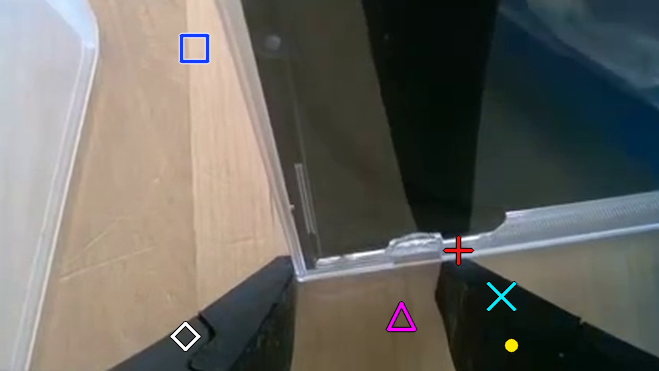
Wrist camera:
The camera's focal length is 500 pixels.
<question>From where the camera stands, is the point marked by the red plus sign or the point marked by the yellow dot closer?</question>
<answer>the point marked by the yellow dot</answer>
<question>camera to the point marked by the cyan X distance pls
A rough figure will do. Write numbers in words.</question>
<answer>eighty-three millimetres</answer>
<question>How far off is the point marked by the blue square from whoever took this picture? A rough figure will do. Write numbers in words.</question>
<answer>one hundred six millimetres</answer>
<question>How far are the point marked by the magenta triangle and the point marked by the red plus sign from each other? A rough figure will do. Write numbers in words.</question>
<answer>eighteen millimetres</answer>
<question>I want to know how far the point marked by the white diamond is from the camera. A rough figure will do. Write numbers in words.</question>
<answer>sixty-seven millimetres</answer>
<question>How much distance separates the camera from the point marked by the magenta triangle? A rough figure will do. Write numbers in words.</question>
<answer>ninety-seven millimetres</answer>
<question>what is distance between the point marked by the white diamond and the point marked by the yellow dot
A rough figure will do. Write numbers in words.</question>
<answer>forty-seven millimetres</answer>
